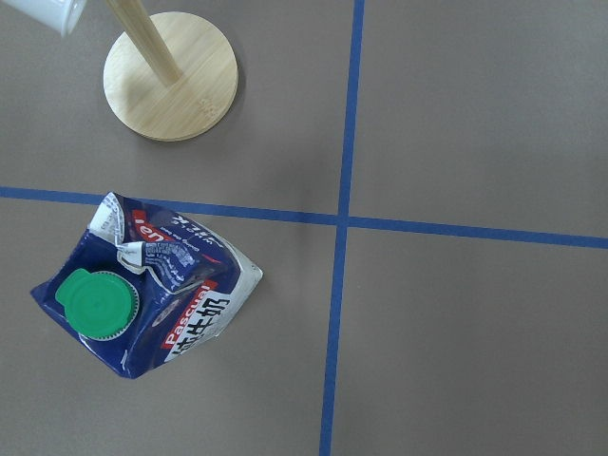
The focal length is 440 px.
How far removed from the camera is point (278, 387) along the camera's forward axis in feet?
1.288

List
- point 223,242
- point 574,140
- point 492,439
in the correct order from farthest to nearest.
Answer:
1. point 574,140
2. point 492,439
3. point 223,242

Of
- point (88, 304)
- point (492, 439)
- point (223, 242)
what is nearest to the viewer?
point (88, 304)

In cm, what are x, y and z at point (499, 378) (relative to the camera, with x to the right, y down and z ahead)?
(17.3, 13.2, 39.3)

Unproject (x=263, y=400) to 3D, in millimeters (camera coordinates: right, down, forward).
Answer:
(-36, 150, 391)

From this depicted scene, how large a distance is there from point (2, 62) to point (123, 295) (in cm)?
36.2

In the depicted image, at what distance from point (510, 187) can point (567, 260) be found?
84 millimetres

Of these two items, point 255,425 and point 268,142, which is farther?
point 268,142

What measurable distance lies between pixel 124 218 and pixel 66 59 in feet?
1.003

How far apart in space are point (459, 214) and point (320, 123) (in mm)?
155

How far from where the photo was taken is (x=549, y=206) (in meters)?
0.411

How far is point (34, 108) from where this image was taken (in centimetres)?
42.4

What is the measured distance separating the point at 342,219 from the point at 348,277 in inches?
2.11

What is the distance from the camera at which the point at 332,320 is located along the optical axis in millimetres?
399

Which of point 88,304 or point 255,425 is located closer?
point 88,304

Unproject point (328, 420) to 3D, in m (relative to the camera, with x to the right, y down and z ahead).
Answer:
(0.021, 0.167, 0.389)

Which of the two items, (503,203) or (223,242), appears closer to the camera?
(223,242)

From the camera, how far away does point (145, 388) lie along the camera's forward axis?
1.289 feet

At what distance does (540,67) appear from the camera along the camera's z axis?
42.7cm

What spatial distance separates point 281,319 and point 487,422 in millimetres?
203

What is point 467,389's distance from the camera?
392mm

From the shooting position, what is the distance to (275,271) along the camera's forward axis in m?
0.405

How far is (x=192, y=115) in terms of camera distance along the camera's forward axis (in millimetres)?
410
